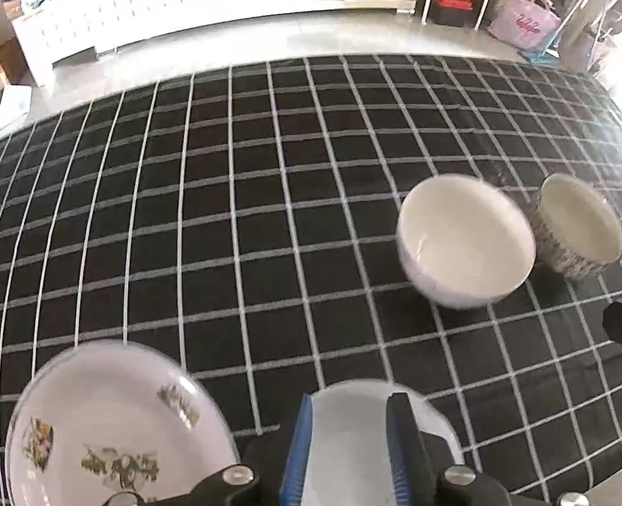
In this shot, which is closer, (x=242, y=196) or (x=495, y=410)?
(x=495, y=410)

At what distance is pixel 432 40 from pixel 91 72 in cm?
144.2

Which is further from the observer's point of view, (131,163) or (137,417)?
(131,163)

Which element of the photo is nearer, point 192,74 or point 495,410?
point 495,410

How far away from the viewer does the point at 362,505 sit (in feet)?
0.689

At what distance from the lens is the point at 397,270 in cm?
31.4

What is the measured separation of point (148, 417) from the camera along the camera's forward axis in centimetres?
22.9

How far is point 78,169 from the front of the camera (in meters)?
0.380

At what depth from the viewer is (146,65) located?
50.26 inches

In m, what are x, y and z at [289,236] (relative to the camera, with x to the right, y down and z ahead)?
(-0.019, -0.014, 0.329)

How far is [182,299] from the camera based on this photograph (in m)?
0.297

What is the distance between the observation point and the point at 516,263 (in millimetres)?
268

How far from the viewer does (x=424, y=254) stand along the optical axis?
30.1 cm

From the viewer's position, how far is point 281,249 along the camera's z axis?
1.059 feet

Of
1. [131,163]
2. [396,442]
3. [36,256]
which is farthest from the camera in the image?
[131,163]

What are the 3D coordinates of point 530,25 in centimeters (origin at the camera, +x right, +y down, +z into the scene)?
(97.5, -111.2, 133.9)

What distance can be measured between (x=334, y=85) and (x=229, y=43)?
114.8 centimetres

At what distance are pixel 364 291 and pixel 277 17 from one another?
1596 millimetres

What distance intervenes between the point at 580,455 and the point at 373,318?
218 mm

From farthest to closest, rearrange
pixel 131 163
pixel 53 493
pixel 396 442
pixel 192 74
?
1. pixel 192 74
2. pixel 131 163
3. pixel 53 493
4. pixel 396 442

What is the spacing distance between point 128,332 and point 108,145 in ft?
0.803

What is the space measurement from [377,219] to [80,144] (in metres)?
0.372

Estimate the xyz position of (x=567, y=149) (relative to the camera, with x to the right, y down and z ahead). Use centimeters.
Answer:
(34.0, -15.3, 42.0)
